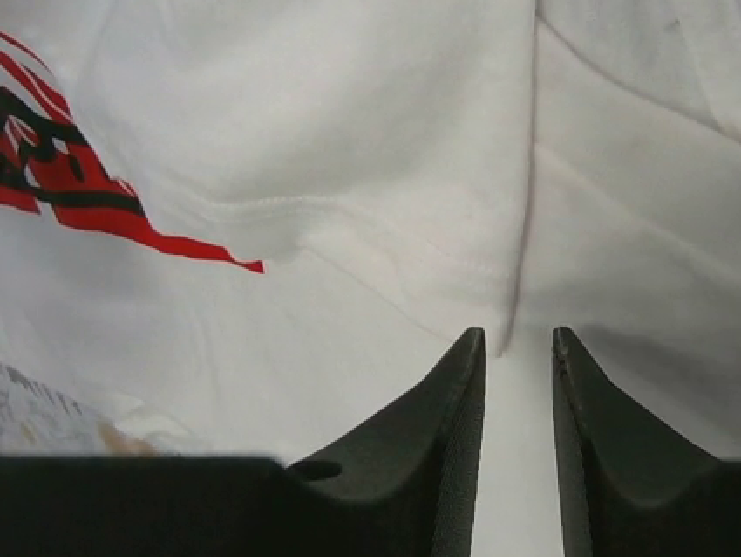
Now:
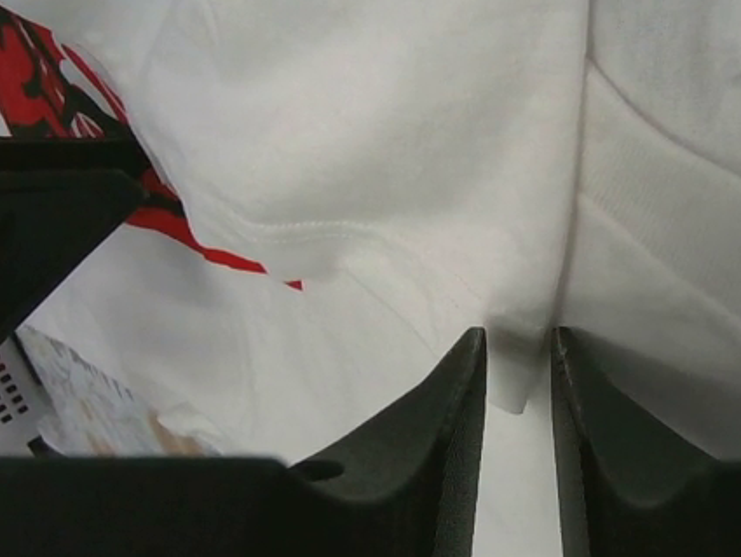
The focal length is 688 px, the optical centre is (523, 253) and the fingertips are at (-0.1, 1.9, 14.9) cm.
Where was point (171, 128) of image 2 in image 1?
[125, 117]
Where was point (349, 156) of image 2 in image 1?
[314, 125]
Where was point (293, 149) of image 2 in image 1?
[256, 125]
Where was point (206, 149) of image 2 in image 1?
[165, 134]
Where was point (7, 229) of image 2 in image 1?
out of view
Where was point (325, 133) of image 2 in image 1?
[288, 105]
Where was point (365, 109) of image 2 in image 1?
[328, 77]
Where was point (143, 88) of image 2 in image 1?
[90, 80]
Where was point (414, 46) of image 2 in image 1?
[373, 14]
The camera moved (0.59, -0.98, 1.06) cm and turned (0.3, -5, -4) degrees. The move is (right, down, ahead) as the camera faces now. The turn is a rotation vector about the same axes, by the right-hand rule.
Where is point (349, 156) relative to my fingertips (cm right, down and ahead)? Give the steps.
Same point in image 1: (314, 125)
Lens distortion: small
Without the rotation = (314, 125) rotated by (-0.3, 5, 4) degrees = (387, 120)
Shift in x = 387 - 349 = 38 px
Pixels from centre = 387 - 523 = -136 px
Depth = (focal length * move right - pixels from centre * move ahead) / shift = (688 * 0.59 - (-136) * 1.06) / 38 = (405.92 - (-144.16)) / 38 = 550.08 / 38 = 14.5 cm
Right of the camera = (x - centre x) * depth / focal length = (349 - 523) * 14.5 / 688 = -3.7 cm
Down from the camera = (y - centre y) * depth / focal length = (156 - 253) * 14.5 / 688 = -2.0 cm
From the fingertips = (right, down, depth) - fingertips = (-3.7, -2.0, 14.5) - (-0.1, 1.9, 14.9) = (-3.6, -3.9, -0.4) cm
If I closed now, would that point be between the fingertips? no
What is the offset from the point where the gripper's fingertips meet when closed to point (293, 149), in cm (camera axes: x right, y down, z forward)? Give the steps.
Same point in image 1: (256, 125)
Lens distortion: small
Without the rotation = (256, 125) rotated by (-0.3, 5, 4) degrees = (332, 117)
Shift in x = 332 - 293 = 39 px
Pixels from centre = 332 - 523 = -191 px
Depth = (focal length * move right - pixels from centre * move ahead) / shift = (688 * 0.59 - (-191) * 1.06) / 39 = (405.92 - (-202.46)) / 39 = 608.38 / 39 = 15.6 cm
Right of the camera = (x - centre x) * depth / focal length = (293 - 523) * 15.6 / 688 = -5.2 cm
Down from the camera = (y - centre y) * depth / focal length = (149 - 253) * 15.6 / 688 = -2.4 cm
From the fingertips = (right, down, depth) - fingertips = (-5.2, -2.4, 15.6) - (-0.1, 1.9, 14.9) = (-5.1, -4.3, 0.7) cm
If I closed now, would that point be between the fingertips? no
